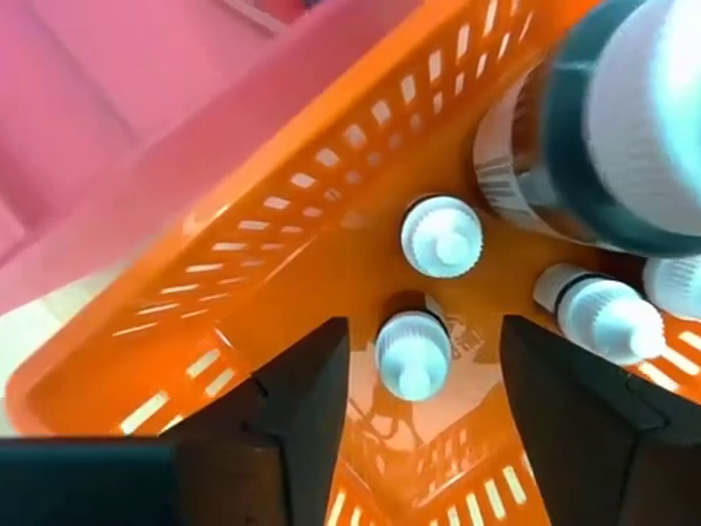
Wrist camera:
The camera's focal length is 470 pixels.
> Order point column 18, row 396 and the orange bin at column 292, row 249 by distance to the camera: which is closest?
Point column 18, row 396.
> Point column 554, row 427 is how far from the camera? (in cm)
Approx. 8 centimeters.
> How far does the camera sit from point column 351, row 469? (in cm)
Approx. 15 centimeters.
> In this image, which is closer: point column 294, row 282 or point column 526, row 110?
Point column 526, row 110.
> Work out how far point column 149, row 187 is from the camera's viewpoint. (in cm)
Approx. 15 centimeters.
